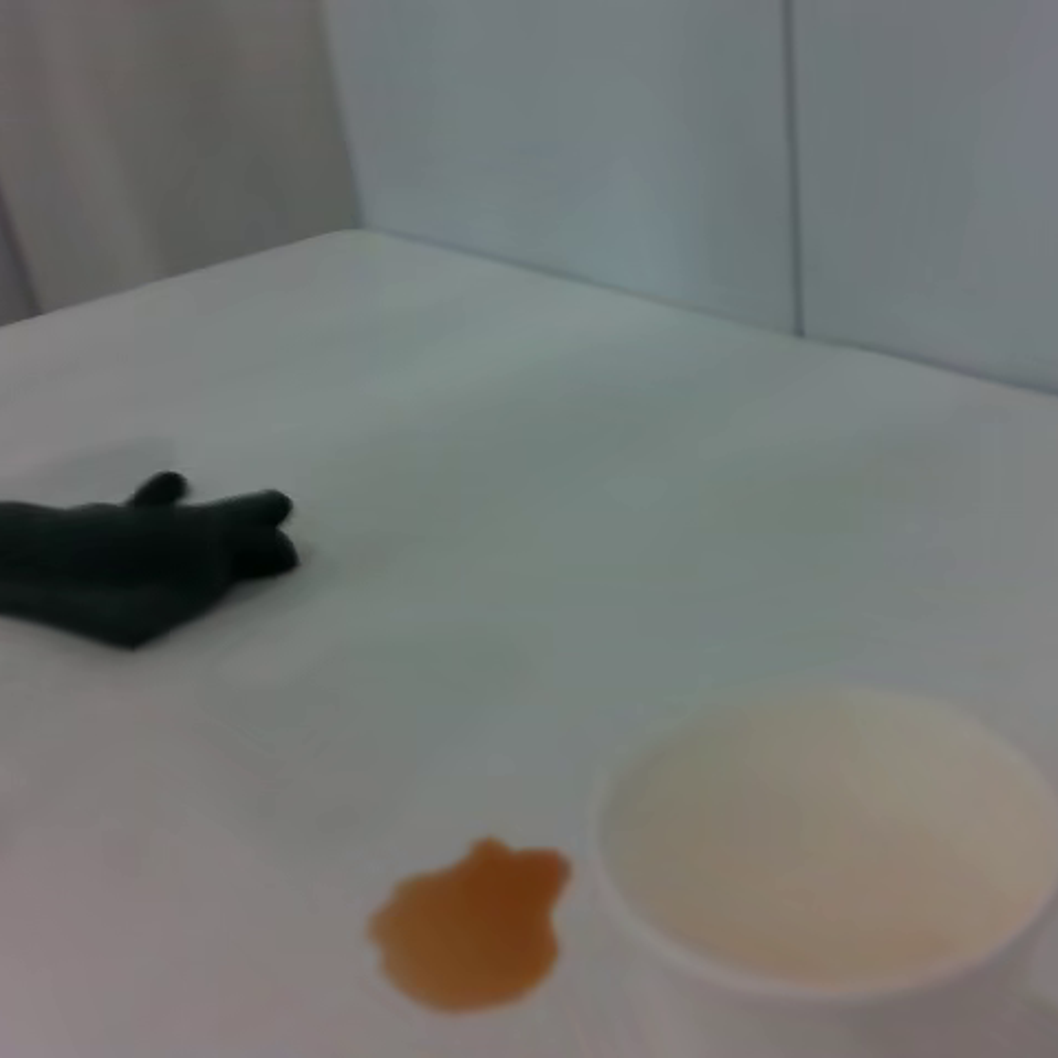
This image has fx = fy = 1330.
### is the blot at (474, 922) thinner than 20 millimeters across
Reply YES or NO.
NO

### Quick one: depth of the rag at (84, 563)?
approximately 446 millimeters

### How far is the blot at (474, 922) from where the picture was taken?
approximately 318 millimeters

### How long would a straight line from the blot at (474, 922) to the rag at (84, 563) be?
approximately 206 millimeters

